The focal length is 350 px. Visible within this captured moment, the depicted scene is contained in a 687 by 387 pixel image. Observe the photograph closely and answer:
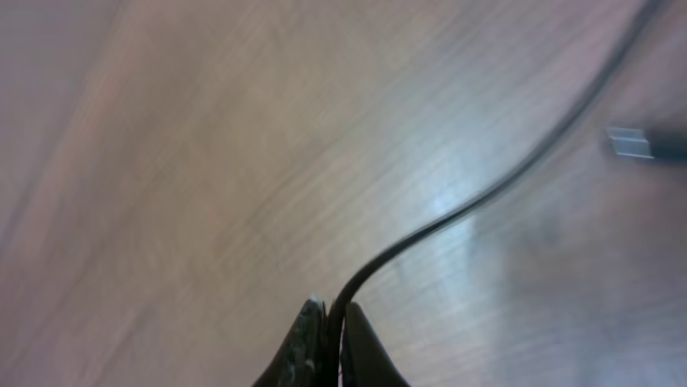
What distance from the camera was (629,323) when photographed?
0.157 m

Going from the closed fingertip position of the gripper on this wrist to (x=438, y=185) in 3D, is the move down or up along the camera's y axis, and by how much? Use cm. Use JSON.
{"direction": "up", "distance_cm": 3.8}

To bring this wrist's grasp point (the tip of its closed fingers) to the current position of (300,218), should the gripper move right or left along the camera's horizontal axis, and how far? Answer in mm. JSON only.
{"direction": "left", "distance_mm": 28}

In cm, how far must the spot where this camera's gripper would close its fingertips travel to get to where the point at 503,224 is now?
12.4

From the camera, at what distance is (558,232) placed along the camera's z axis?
170 mm

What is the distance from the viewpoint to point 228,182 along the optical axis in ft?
0.928

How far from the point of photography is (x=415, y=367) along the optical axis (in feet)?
0.687

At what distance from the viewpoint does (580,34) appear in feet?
0.531

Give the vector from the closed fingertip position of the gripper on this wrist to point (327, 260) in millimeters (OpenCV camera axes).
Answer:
(-8, 12, 142)

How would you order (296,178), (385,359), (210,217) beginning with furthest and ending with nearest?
(210,217) → (296,178) → (385,359)

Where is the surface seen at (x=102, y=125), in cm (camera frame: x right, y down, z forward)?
(-25.9, -7.2, 37.6)

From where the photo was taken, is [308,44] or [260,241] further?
[260,241]

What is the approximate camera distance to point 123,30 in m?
0.349

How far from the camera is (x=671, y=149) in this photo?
14.8 centimetres

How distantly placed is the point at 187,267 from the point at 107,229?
0.138 m

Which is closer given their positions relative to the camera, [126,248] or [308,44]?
[308,44]

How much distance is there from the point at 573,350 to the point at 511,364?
0.031 m

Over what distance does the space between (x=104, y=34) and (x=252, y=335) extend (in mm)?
337

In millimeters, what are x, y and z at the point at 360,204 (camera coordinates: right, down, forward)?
(13, 8, 224)

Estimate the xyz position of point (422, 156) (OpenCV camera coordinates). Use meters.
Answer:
(0.048, -0.020, 0.202)

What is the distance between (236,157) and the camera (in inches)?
10.89

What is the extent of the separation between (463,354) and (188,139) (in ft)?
0.882

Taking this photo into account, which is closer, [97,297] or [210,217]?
[210,217]

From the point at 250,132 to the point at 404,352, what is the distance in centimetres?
18.8

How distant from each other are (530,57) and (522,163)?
0.174 feet

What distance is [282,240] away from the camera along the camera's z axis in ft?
0.842

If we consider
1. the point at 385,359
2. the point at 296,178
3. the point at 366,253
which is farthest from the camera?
the point at 296,178
